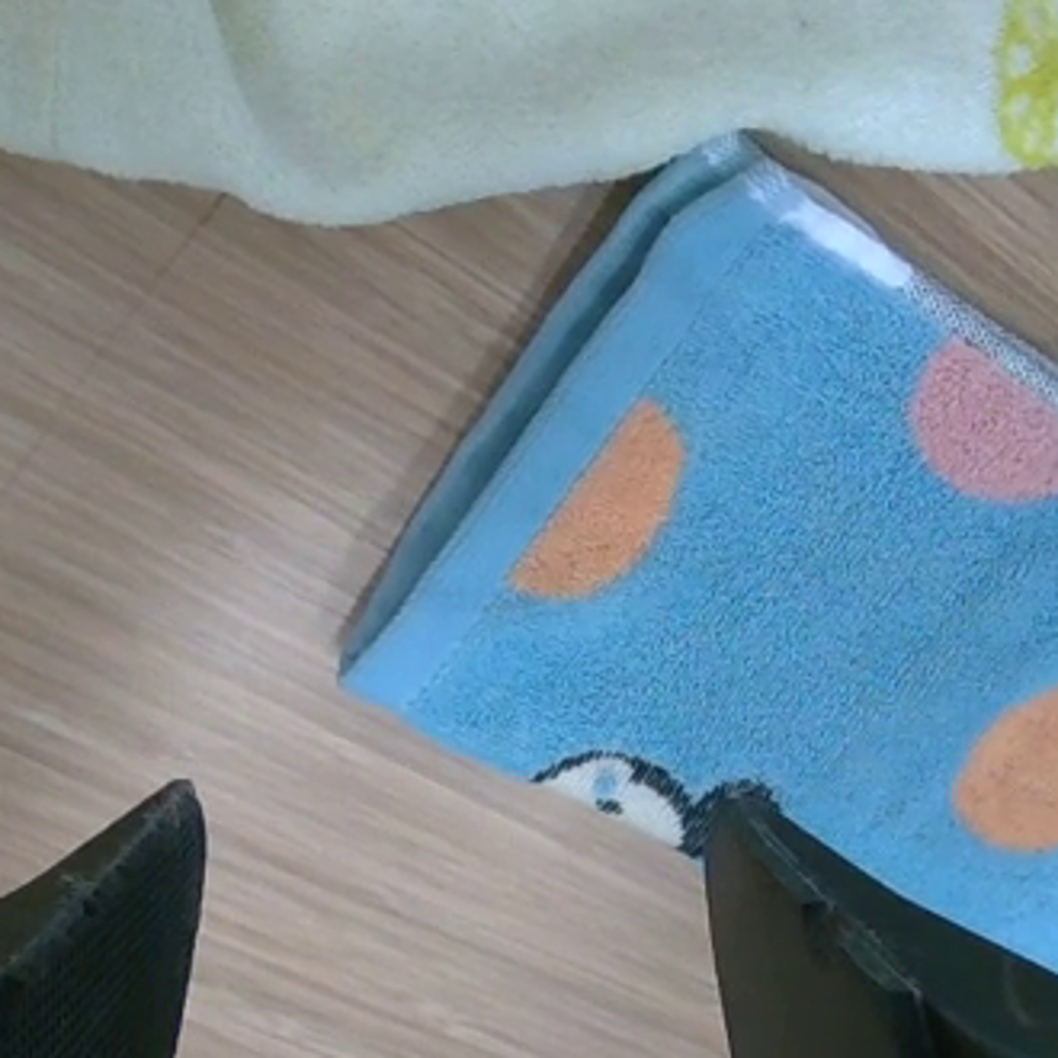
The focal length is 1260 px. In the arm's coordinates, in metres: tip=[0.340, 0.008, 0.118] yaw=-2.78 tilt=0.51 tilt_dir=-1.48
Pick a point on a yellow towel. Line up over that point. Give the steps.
Yellow towel: at (331, 52)
Going straight down, the gripper lands at: (391, 553)
Offset right in the picture ≈ -0.009 m
Offset up in the picture ≈ 0.087 m
Picture right, in the arm's axes = (cos(yaw), sin(yaw)) = (cos(-2.78), sin(-2.78)) = (-0.935, -0.354)
Picture up, in the arm's axes = (-sin(yaw), cos(yaw)) = (0.354, -0.935)
Move = offset right × picture right + offset up × picture up = -0.009 × (-0.935, -0.354) + 0.087 × (0.354, -0.935) = (0.039, -0.078) m
Target = tip + move = (0.340, 0.008) + (0.039, -0.078) = (0.379, -0.070) m
Length of the move = √(0.039² + (-0.078)²) = 0.087 m
Lined up before the move (within 0.02 m)? 0.087 ≥ 0.02, so no
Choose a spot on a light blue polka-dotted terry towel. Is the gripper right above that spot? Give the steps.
Light blue polka-dotted terry towel: at (780, 527)
Going straight down, the gripper lands at: (391, 553)
Offset right in the picture ≈ 0.077 m
Offset up in the picture ≈ 0.003 m
Picture right, in the arm's axes = (cos(yaw), sin(yaw)) = (cos(-2.78), sin(-2.78)) = (-0.935, -0.354)
Picture up, in the arm's axes = (-sin(yaw), cos(yaw)) = (0.354, -0.935)
Move = offset right × picture right + offset up × picture up = 0.077 × (-0.935, -0.354) + 0.003 × (0.354, -0.935) = (-0.071, -0.030) m
Target = tip + move = (0.340, 0.008) + (-0.071, -0.030) = (0.269, -0.022) m
Length of the move = √((-0.071)² + (-0.030)²) = 0.077 m
Lined up (within 0.02 m)? 0.077 ≥ 0.02, so no
